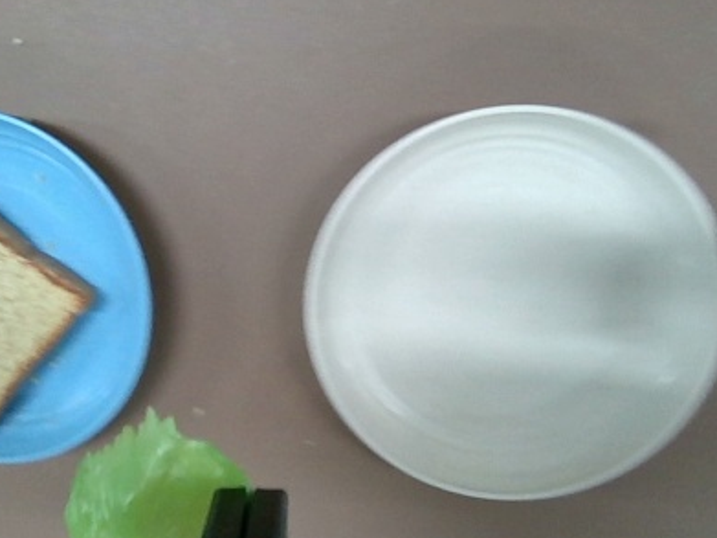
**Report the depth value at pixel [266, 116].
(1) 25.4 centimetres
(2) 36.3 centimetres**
2

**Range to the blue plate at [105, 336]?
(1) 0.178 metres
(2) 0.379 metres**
2

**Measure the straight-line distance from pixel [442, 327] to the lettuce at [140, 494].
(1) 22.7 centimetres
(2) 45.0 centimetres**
1

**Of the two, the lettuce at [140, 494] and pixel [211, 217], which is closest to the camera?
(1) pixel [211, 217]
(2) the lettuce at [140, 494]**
2

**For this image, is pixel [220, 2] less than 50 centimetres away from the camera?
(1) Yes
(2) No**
1

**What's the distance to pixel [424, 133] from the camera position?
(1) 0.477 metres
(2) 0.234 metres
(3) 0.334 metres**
3

